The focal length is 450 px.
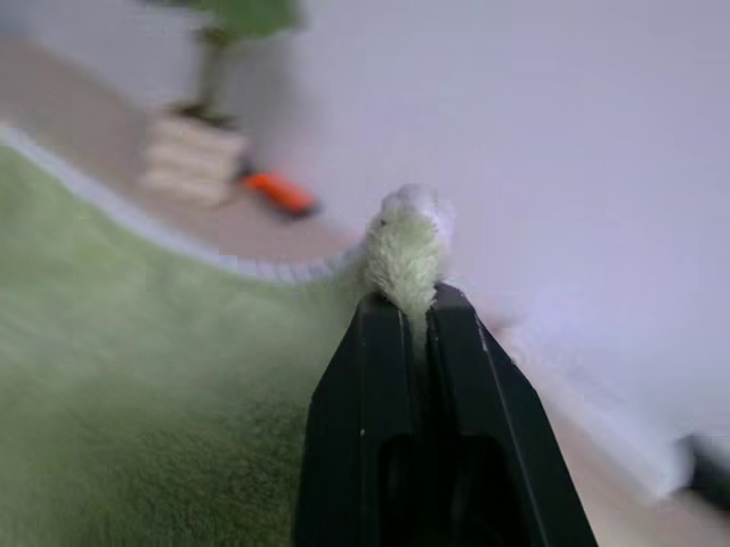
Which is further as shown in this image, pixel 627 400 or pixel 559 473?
pixel 627 400

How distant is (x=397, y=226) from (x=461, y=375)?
3.5cm

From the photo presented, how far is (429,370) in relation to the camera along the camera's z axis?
0.074 meters

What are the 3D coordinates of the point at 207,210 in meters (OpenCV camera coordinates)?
(-0.160, -0.067, 0.475)

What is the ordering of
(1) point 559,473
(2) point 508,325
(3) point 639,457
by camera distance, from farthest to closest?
(2) point 508,325, (3) point 639,457, (1) point 559,473

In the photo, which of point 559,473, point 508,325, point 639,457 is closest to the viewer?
point 559,473

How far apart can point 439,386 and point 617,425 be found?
0.429 meters

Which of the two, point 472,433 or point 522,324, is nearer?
point 472,433

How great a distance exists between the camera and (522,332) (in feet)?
1.635

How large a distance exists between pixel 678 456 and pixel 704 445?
36 millimetres

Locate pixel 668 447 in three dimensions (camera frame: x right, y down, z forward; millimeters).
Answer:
(290, 163, 415)

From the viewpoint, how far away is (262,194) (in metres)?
0.567

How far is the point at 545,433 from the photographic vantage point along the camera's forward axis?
0.062 meters

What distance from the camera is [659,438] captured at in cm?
42.2

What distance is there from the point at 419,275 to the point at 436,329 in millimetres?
13

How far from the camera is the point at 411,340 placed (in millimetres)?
76

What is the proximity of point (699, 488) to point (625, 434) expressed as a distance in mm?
94

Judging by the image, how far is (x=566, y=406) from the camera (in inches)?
16.46

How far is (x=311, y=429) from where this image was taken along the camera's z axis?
0.062m

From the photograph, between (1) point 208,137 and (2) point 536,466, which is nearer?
(2) point 536,466

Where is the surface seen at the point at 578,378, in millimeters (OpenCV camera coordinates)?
(224, 107, 454)

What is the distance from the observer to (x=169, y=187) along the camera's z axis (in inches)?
17.72
